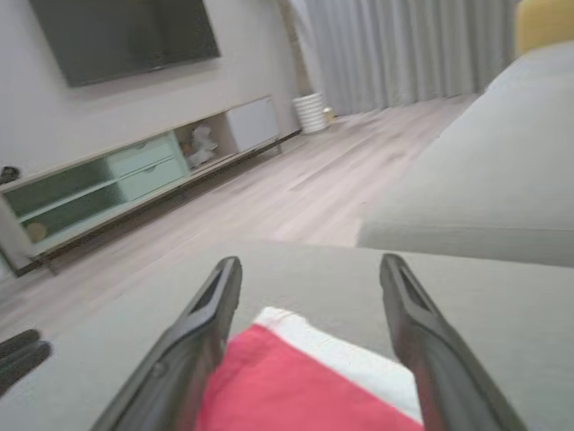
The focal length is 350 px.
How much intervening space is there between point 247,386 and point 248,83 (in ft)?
11.000

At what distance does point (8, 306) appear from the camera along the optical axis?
1666 mm

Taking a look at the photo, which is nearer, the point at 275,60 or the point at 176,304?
the point at 176,304

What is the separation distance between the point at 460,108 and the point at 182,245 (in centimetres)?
242.2

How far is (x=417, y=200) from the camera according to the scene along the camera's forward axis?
0.574 metres

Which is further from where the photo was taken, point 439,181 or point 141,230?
point 141,230

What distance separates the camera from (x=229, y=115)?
8.745 ft

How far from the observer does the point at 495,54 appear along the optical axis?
3.050 metres

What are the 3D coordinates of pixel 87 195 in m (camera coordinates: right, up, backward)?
(-1.149, 0.114, -2.046)

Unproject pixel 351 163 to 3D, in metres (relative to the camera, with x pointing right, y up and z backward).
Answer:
(0.407, 0.328, -2.200)

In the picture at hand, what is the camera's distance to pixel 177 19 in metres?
2.649

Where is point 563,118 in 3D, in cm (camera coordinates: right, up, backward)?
(56.4, 19.8, -67.4)

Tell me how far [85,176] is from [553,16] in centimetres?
295.4

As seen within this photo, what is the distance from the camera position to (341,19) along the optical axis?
378.3 cm

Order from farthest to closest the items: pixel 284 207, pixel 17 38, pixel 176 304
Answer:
1. pixel 17 38
2. pixel 284 207
3. pixel 176 304

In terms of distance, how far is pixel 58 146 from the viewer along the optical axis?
2190mm

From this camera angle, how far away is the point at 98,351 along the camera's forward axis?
39.3 cm

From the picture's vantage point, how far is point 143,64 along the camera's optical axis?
247.3 cm

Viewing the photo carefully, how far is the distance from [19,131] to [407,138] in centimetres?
237.6

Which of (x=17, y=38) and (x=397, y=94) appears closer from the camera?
(x=17, y=38)

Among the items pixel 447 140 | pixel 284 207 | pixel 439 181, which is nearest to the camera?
pixel 439 181

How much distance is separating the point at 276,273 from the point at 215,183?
2400mm

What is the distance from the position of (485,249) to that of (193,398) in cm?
48.9
